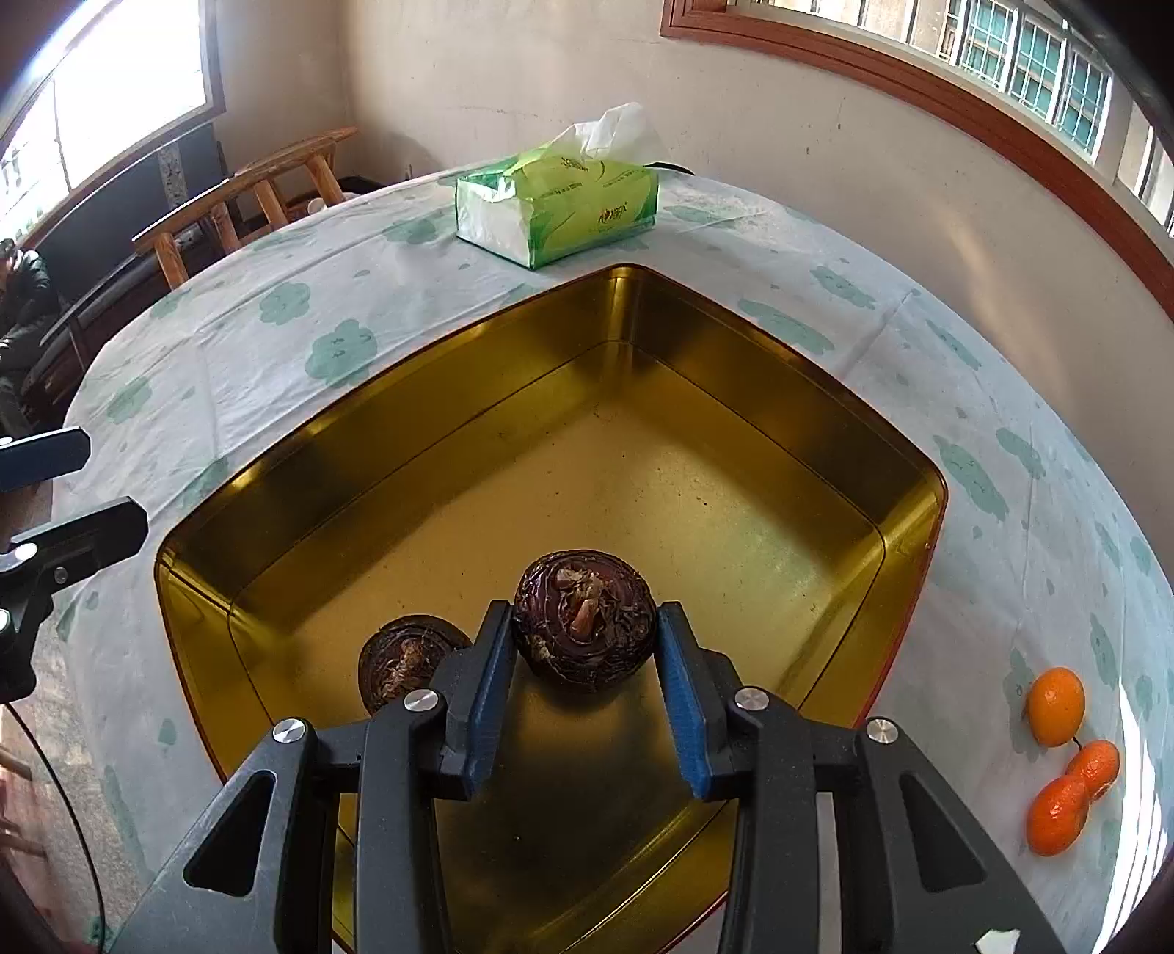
Input: Let's figure out how wide the dark brown fruit located at x=585, y=610 is. Report lengths in millimeters.
Output: 35
Input: If I'm looking through this camera, how far away is the dark brown fruit located at x=585, y=610, in millimeters?
Output: 105
Input: Of the gold-lined tin tray and the cloth located at x=323, y=282, which is a longer way from the camera?
Output: cloth
